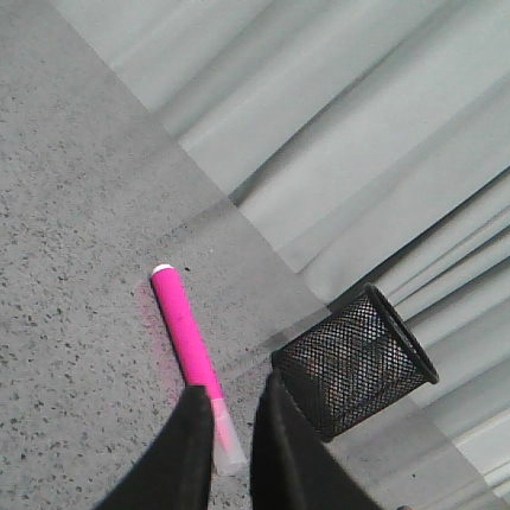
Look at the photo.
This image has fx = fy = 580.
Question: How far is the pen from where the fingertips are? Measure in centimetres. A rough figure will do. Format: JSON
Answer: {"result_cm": 21}

